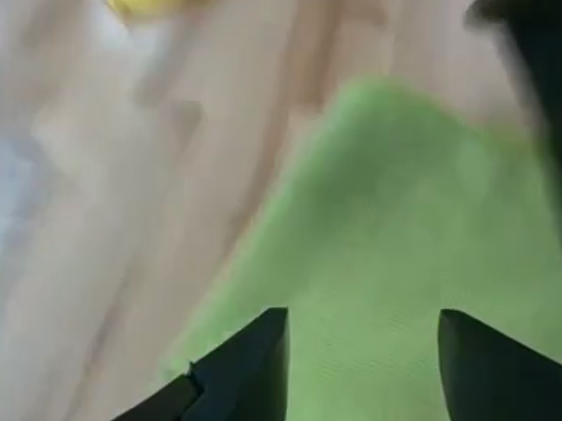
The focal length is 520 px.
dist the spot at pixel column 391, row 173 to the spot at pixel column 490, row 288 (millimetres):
62
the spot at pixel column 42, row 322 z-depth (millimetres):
201
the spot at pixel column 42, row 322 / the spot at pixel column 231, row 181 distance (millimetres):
93
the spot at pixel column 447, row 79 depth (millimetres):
248
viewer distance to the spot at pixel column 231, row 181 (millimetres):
230
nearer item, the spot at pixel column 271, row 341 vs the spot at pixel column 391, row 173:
spot at pixel column 271, row 341
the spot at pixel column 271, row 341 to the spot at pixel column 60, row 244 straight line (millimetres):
164
